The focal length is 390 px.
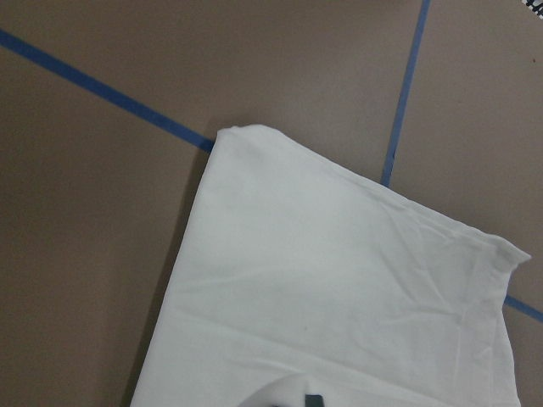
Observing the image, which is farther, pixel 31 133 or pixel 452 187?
pixel 452 187

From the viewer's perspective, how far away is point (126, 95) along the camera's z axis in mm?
280

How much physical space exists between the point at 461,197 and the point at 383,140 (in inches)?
4.23

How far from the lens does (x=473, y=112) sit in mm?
441

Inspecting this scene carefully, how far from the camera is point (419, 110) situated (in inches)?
16.02

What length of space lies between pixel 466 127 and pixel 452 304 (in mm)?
193

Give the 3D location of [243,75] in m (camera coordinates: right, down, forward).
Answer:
(-0.024, -0.109, 0.328)

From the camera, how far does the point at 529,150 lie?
46.9 cm

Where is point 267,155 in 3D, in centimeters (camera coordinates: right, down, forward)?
(-0.3, -4.0, 31.1)

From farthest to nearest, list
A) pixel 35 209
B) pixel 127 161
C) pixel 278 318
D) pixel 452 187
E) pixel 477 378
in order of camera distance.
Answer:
pixel 452 187 → pixel 477 378 → pixel 278 318 → pixel 127 161 → pixel 35 209

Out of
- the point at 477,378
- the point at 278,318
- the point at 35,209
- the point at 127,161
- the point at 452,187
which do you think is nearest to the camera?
the point at 35,209

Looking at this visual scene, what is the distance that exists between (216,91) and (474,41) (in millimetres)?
339

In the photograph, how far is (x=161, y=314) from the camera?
26.2 cm

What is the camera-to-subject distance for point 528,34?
518 mm

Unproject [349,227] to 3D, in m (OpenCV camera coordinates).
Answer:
(0.067, 0.019, 0.338)

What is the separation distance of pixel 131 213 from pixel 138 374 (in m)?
0.105

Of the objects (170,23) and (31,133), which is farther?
(170,23)

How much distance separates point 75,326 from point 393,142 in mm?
309

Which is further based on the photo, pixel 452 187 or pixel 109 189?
pixel 452 187

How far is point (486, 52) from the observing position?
47.3 centimetres

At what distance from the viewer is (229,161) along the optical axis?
0.981ft

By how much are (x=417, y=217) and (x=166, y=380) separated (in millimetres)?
256

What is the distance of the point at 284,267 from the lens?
1.002ft
